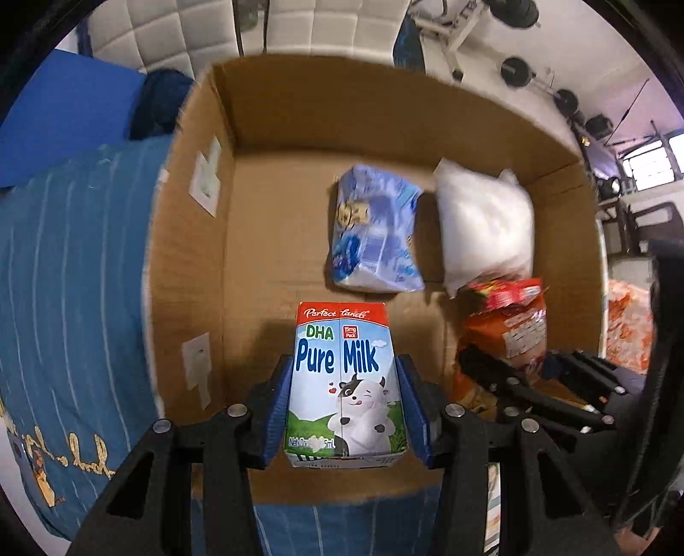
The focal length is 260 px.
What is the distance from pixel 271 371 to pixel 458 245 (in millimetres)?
185

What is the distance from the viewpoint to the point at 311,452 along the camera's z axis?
0.084 meters

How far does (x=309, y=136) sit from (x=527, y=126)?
18.7 centimetres

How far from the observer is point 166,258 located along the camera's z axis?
11.2 centimetres

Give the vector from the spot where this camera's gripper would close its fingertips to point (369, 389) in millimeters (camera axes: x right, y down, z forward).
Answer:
(11, 6, -27)

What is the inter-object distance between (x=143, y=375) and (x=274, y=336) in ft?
0.445

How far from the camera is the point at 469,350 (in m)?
0.139

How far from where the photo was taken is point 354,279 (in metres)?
0.193

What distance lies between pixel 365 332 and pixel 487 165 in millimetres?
223

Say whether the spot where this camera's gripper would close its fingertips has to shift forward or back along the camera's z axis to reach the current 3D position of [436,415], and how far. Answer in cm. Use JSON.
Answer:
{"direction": "back", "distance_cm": 5.8}

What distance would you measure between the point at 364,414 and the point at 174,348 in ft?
0.342

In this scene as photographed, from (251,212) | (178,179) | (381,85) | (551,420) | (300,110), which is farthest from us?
(251,212)

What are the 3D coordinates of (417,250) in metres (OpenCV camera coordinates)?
(0.068, -0.037, 0.233)

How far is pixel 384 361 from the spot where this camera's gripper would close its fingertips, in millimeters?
25

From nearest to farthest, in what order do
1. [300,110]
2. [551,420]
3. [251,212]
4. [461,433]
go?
[461,433] → [551,420] → [300,110] → [251,212]

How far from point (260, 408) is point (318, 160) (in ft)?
0.683

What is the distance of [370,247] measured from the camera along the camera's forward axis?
0.614ft

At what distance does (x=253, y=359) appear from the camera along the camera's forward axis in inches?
8.03

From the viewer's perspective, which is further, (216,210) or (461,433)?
(216,210)

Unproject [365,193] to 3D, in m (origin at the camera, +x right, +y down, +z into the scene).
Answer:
(0.016, -0.071, 0.183)

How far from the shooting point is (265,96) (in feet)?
0.458

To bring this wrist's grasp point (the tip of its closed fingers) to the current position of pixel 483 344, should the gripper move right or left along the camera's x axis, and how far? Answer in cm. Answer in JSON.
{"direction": "right", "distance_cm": 7.9}

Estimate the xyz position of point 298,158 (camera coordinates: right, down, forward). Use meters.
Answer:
(-0.041, -0.118, 0.211)

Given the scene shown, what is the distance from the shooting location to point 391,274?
0.633ft

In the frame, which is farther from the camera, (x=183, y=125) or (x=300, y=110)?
(x=300, y=110)

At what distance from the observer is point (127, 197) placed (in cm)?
17.7

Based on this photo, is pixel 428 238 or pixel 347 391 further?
pixel 428 238
